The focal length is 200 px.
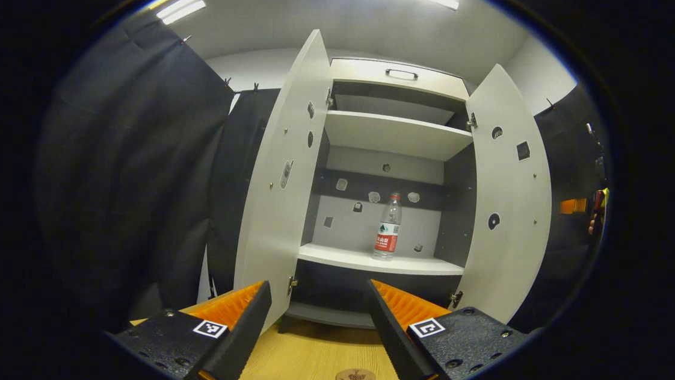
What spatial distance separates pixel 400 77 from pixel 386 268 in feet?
2.127

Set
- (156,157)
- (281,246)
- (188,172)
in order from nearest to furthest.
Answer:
(281,246)
(156,157)
(188,172)

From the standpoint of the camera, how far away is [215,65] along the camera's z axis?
1277mm

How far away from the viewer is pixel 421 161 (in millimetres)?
732

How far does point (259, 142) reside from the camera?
39.37 inches

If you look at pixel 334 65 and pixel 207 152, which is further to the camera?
pixel 207 152

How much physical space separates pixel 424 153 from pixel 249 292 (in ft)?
2.394

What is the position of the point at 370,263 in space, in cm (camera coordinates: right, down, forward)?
(9.2, 22.3, 48.0)

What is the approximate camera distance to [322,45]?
364mm

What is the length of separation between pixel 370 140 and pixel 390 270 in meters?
0.485

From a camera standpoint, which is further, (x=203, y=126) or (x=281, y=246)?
(x=203, y=126)

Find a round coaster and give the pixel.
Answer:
[355,379]

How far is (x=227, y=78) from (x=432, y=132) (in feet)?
4.268

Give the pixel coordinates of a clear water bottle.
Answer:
(388, 226)

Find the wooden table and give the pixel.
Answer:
[296, 368]

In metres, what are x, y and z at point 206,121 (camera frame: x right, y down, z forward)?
(-0.684, -0.416, 0.788)

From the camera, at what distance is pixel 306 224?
583 millimetres

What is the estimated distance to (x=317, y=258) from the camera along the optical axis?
18.19 inches

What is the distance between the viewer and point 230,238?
90.6 centimetres

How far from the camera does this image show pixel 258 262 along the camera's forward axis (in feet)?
0.829
